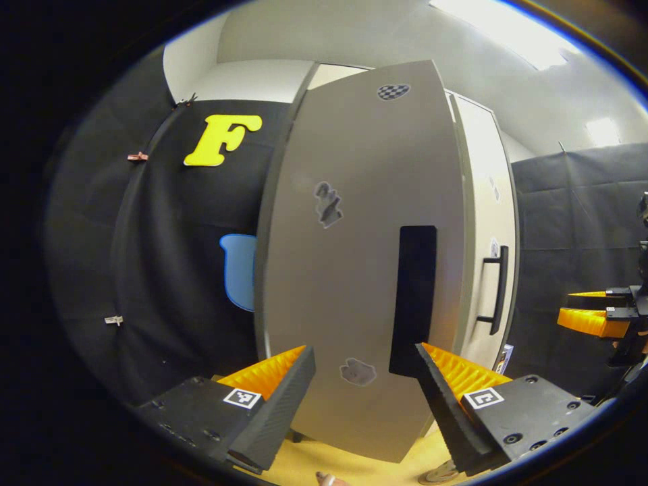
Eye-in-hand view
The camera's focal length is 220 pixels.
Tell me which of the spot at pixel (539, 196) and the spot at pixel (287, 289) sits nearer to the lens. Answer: spot at pixel (287, 289)
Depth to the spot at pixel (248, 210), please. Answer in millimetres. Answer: 797
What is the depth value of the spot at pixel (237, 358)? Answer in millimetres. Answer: 751
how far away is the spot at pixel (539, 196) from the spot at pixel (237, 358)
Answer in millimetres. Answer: 1818
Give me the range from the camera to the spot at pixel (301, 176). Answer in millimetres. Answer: 308
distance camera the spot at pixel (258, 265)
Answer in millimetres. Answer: 339
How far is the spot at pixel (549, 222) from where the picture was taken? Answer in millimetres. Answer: 677
